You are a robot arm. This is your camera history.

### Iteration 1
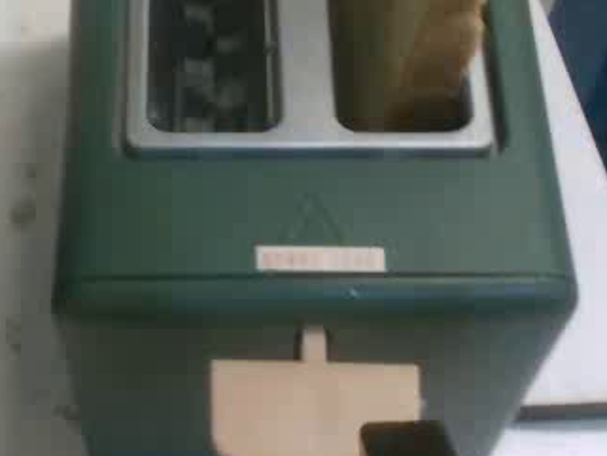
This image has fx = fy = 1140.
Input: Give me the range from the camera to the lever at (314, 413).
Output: The depth is 270 mm.
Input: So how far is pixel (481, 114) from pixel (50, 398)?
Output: Roughly 208 mm in a straight line.
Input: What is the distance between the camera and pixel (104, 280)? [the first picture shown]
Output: 267 mm from the camera.

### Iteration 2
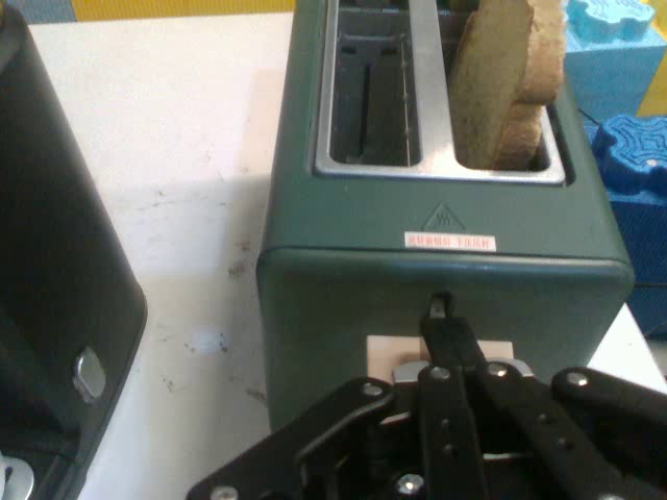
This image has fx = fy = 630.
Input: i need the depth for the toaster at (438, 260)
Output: Somewhere near 206 mm.
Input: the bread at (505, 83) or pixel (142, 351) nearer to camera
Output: Going with the bread at (505, 83).
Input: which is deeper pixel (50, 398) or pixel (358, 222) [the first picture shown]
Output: Pixel (50, 398) is further away.
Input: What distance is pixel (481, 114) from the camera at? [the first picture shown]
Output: Roughly 298 mm from the viewpoint.
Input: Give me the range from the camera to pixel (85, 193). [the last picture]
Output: Looks like 296 mm.
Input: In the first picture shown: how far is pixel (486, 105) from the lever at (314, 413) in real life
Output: Looks like 92 mm.
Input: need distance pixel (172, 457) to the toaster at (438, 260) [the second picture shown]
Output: The distance is about 197 mm.
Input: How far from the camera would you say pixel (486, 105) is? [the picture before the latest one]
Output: 300 mm.
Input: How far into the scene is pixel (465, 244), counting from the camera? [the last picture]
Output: Estimated at 209 mm.
